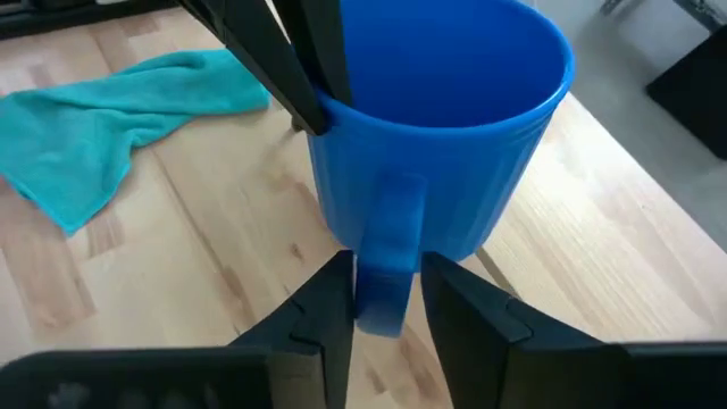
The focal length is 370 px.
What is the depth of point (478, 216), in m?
0.114
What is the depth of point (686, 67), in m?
1.871
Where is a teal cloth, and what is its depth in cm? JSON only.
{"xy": [74, 125], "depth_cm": 35.8}
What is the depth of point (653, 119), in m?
2.004
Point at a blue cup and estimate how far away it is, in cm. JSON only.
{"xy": [462, 66], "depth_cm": 14.5}
